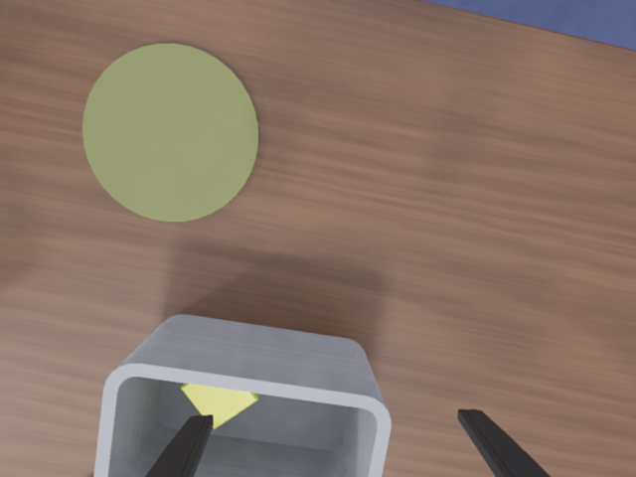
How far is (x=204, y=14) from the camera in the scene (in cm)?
23.7

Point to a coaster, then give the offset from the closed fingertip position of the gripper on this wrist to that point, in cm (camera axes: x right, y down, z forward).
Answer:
(170, 132), offset (-9.4, -12.8, 9.1)

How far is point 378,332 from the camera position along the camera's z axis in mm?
264

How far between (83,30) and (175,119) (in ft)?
0.241

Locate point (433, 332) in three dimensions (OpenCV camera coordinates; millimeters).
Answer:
(75, 61, 266)

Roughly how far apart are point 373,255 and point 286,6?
0.518ft

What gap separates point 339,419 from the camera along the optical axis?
0.876ft

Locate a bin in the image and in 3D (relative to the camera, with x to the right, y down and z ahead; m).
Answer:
[262, 425], at (-0.036, 0.123, 0.265)

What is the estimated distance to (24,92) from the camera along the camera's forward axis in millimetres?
237

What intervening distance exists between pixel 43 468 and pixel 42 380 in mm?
62

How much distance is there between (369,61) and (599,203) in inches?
6.71

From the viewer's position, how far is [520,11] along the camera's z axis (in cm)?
100.8

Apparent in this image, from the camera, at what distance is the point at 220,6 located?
0.236 m

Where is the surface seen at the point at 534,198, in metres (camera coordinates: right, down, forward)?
(0.136, -0.025, 0.258)

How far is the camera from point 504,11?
3.301ft

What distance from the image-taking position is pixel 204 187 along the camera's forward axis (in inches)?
9.62
